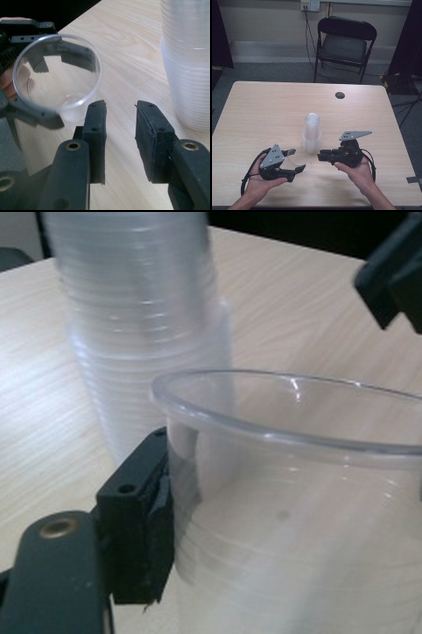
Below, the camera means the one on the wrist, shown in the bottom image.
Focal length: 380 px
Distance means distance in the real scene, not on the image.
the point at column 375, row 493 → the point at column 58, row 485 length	21.0 centimeters
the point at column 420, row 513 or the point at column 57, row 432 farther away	The point at column 57, row 432
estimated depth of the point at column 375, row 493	5.3 centimeters
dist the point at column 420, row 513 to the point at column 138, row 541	4.8 centimeters
